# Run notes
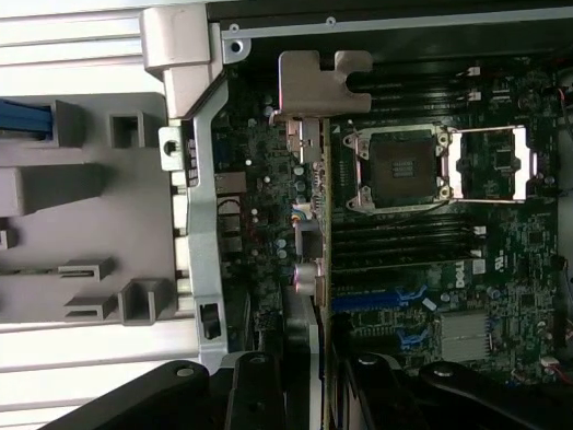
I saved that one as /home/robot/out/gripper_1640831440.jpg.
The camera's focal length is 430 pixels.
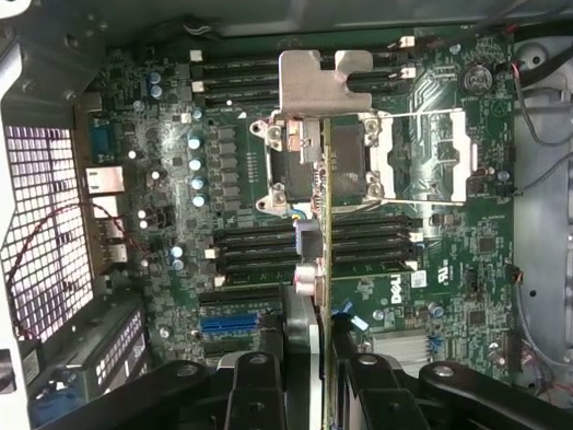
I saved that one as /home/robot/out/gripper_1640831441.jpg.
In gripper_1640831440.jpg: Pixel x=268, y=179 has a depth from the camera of 0.367m.
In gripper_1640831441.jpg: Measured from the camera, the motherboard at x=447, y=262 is 0.330m away.
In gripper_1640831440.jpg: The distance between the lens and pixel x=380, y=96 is 0.368m.
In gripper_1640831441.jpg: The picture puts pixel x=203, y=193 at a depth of 0.313m.
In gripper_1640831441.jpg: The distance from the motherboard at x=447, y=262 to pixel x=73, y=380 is 0.261m.
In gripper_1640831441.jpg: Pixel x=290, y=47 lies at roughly 0.298m from the camera.
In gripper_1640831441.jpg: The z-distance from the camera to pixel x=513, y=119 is 0.314m.
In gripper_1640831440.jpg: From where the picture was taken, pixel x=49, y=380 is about 0.413m away.
